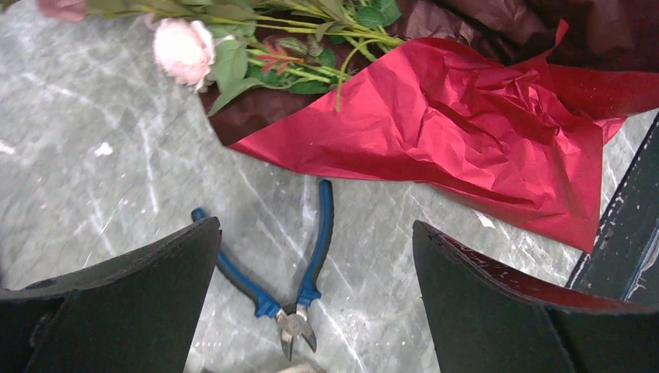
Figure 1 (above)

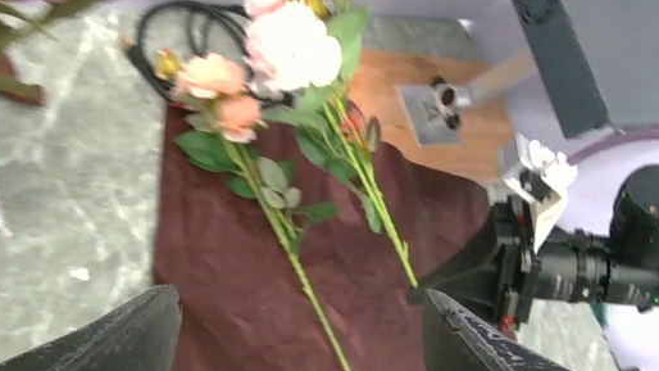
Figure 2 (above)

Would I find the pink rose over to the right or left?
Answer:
left
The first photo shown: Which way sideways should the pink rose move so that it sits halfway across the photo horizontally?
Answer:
right
